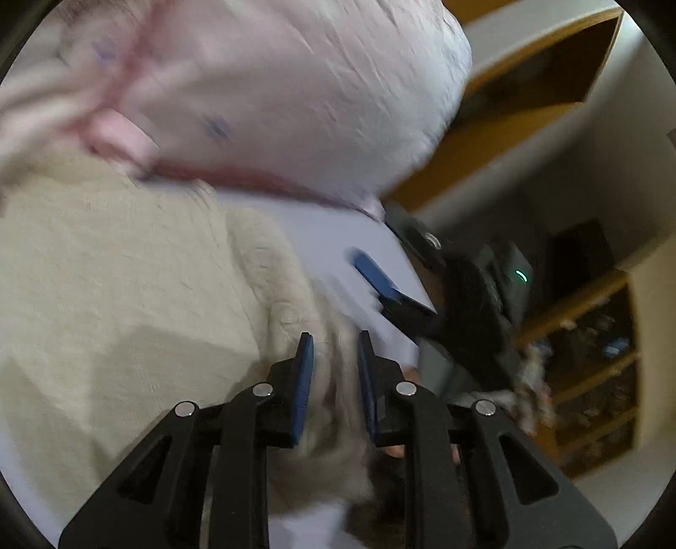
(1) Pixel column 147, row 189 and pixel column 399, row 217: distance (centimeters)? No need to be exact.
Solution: 19
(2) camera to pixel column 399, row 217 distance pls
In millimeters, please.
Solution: 173
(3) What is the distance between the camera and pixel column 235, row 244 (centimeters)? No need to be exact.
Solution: 20
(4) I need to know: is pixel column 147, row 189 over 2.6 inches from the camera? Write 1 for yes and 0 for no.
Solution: 1
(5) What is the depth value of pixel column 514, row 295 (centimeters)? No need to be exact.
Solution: 19
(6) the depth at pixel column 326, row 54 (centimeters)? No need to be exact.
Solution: 15
